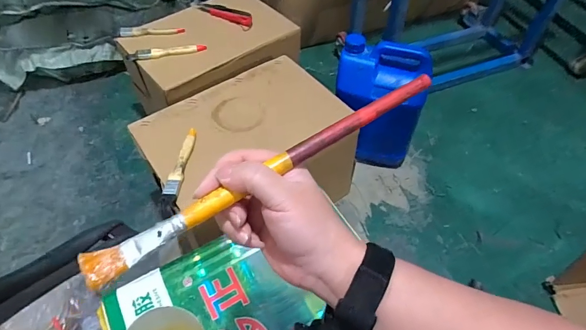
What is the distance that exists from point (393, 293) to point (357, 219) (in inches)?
22.53

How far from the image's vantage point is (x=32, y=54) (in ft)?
3.341

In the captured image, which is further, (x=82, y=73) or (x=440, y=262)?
(x=82, y=73)

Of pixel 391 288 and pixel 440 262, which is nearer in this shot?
pixel 391 288

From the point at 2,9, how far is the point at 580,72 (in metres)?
1.472

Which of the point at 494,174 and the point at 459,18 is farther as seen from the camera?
the point at 459,18

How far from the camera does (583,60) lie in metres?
0.984

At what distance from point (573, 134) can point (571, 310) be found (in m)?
0.541

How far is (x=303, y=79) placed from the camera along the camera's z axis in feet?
2.337

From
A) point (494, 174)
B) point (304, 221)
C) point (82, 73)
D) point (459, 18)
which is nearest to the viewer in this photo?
point (304, 221)

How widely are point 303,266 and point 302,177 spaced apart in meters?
0.062

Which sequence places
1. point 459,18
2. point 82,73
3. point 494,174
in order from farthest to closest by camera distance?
1. point 459,18
2. point 82,73
3. point 494,174

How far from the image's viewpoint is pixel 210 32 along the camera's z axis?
0.835 m

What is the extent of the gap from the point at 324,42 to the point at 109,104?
0.626 metres

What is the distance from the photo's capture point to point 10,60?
40.89 inches

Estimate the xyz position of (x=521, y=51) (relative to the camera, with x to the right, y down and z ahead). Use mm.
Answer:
(653, -325, 1058)

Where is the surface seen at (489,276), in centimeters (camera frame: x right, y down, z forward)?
(39.8, 22.5, 75.0)

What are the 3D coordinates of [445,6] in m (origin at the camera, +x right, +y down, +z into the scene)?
(0.470, -0.491, 1.145)

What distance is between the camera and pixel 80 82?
1.067 m

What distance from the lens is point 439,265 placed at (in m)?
0.755

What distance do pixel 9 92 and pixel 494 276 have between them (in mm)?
1326

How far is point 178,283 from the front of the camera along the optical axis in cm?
49.8

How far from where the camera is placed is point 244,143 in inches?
24.53
